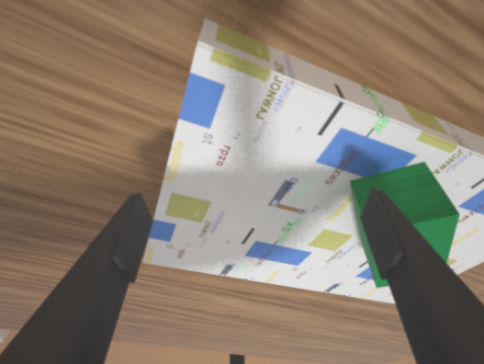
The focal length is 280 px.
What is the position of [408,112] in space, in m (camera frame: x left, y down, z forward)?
(-0.081, -0.034, 0.132)

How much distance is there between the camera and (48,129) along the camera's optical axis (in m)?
0.155

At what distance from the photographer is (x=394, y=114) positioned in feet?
0.403

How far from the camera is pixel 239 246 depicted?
190 mm

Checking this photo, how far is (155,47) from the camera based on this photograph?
12.3 centimetres

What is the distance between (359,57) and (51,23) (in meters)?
0.131

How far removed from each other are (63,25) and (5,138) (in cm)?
8.2

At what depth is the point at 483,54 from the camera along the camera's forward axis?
122 millimetres

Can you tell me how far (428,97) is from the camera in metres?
0.138

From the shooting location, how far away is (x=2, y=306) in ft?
1.108

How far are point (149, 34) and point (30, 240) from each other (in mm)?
208

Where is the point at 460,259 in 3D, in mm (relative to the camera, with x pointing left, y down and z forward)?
(-165, 59, 204)

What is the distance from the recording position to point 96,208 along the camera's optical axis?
204 mm

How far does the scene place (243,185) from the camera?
14.7 cm

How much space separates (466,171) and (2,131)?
0.247m

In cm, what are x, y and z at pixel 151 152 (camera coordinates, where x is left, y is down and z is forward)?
(5.3, -1.7, 16.6)
